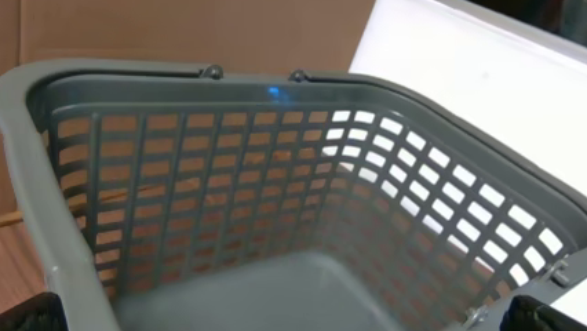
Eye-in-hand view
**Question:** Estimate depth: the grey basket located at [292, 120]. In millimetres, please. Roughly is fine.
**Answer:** 455 millimetres.

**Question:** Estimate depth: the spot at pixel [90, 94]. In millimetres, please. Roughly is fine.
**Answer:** 310 millimetres.

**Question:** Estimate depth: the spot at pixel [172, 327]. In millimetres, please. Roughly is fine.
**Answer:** 433 millimetres.

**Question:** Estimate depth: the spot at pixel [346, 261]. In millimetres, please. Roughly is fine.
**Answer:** 570 millimetres.

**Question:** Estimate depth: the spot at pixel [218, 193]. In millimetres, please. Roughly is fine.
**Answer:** 434 millimetres.

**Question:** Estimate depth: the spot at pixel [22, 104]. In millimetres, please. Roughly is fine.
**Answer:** 244 millimetres.

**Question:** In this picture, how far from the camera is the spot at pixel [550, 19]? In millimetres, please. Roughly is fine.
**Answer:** 689 millimetres.

